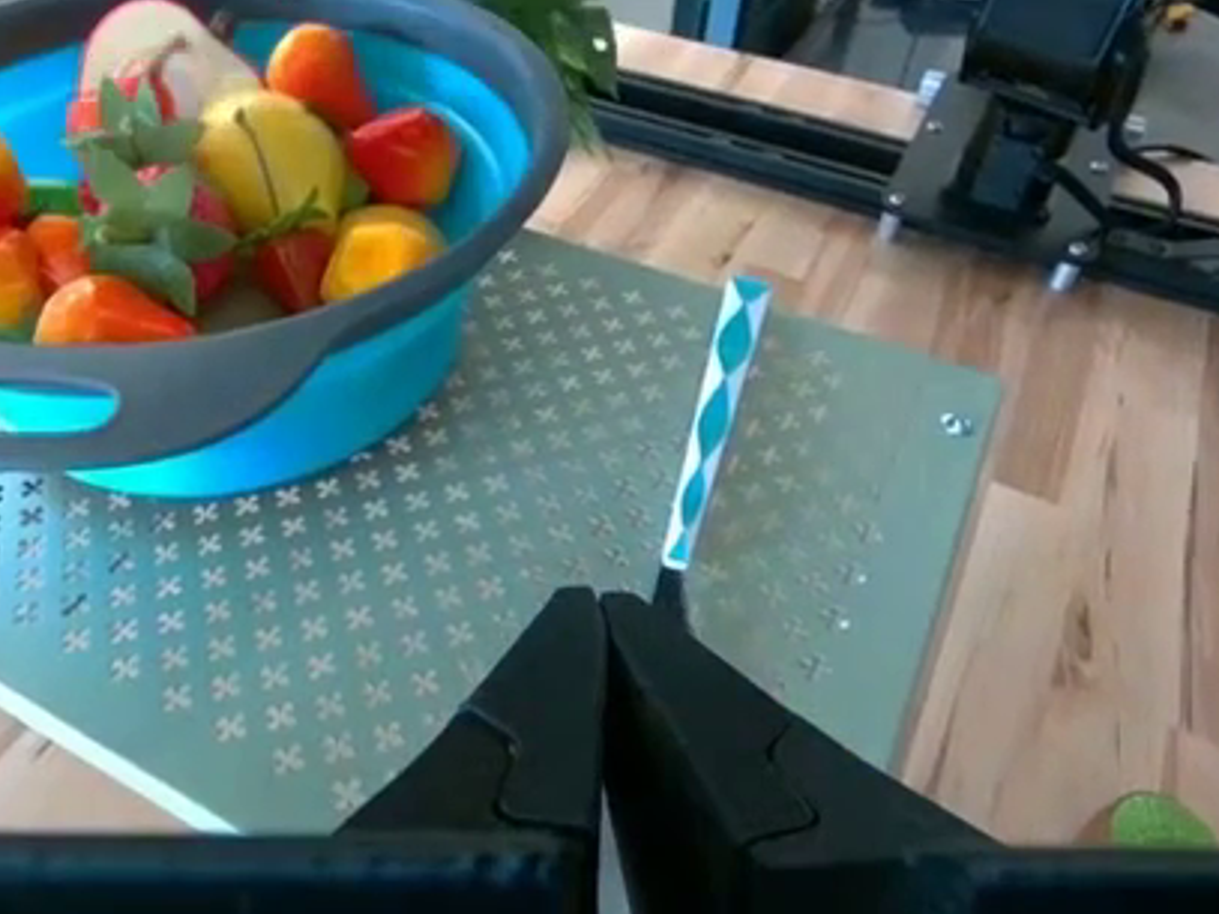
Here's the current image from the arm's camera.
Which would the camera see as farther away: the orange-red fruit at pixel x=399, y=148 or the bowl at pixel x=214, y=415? The orange-red fruit is more distant.
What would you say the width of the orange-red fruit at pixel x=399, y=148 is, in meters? Close to 0.029 meters.
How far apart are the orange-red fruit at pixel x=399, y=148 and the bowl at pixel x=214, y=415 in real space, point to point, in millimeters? ~142 millimeters
